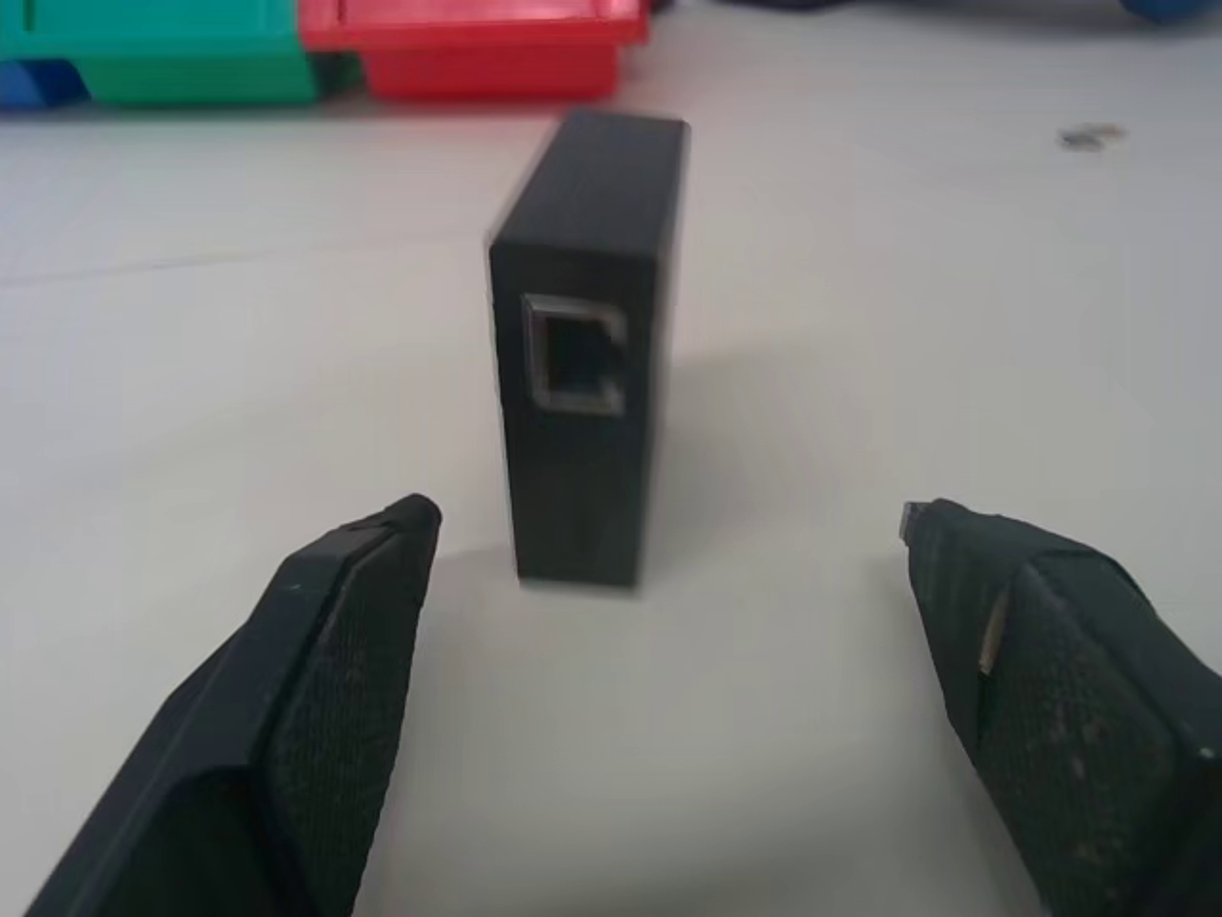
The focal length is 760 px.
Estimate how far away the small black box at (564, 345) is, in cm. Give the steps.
Actual size ≈ 2.0 cm
Edges: (493, 338), (662, 356)
Size in pixels = √((662 − 493)² + (356 − 338)²) = 170 px
Depth = focal length × actual size / size in pixels = 760 × 2.0 / 170 = 8.9 cm
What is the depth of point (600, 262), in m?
0.083
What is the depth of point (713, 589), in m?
0.116
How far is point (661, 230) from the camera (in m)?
0.087
